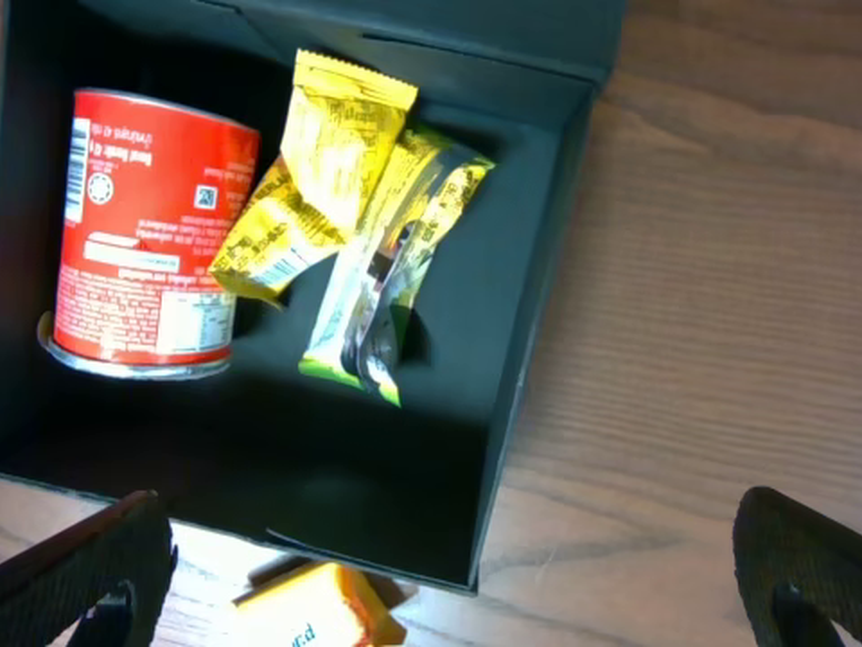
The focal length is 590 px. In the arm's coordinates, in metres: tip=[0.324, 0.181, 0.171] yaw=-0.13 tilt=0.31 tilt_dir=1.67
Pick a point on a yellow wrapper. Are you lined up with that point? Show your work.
Yellow wrapper: at (351, 105)
Going straight down, the gripper lands at: (472, 347)
Offset right in the picture ≈ -0.046 m
Offset up in the picture ≈ 0.099 m
Picture right, in the arm's axes = (cos(yaw), sin(yaw)) = (cos(-0.13), sin(-0.13)) = (0.992, -0.130)
Picture up, in the arm's axes = (-sin(yaw), cos(yaw)) = (0.130, 0.992)
Move = offset right × picture right + offset up × picture up = -0.046 × (0.992, -0.130) + 0.099 × (0.130, 0.992) = (-0.033, 0.104) m
Target = tip + move = (0.324, 0.181) + (-0.033, 0.104) = (0.291, 0.285) m
Distance to move = √((-0.033)² + 0.104²) = 0.109 m
Lined up (within 0.02 m)? 0.109 ≥ 0.02, so no
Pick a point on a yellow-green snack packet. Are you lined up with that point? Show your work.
Yellow-green snack packet: at (435, 171)
Going straight down, the gripper lands at: (472, 347)
Offset right in the picture ≈ -0.015 m
Offset up in the picture ≈ 0.076 m
Picture right, in the arm's axes = (cos(yaw), sin(yaw)) = (cos(-0.13), sin(-0.13)) = (0.992, -0.130)
Picture up, in the arm's axes = (-sin(yaw), cos(yaw)) = (0.130, 0.992)
Move = offset right × picture right + offset up × picture up = -0.015 × (0.992, -0.130) + 0.076 × (0.130, 0.992) = (-0.005, 0.077) m
Target = tip + move = (0.324, 0.181) + (-0.005, 0.077) = (0.319, 0.258) m
Distance to move = √((-0.005)² + 0.077²) = 0.077 m
Lined up (within 0.02 m)? 0.077 ≥ 0.02, so no
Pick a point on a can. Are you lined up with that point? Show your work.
Can: at (164, 159)
Going straight down, the gripper lands at: (472, 347)
Offset right in the picture ≈ -0.108 m
Offset up in the picture ≈ 0.076 m
Picture right, in the arm's axes = (cos(yaw), sin(yaw)) = (cos(-0.13), sin(-0.13)) = (0.992, -0.130)
Picture up, in the arm's axes = (-sin(yaw), cos(yaw)) = (0.130, 0.992)
Move = offset right × picture right + offset up × picture up = -0.108 × (0.992, -0.130) + 0.076 × (0.130, 0.992) = (-0.097, 0.089) m
Target = tip + move = (0.324, 0.181) + (-0.097, 0.089) = (0.227, 0.270) m
Distance to move = √((-0.097)² + 0.089²) = 0.132 m
Lined up (within 0.02 m)? 0.132 ≥ 0.02, so no
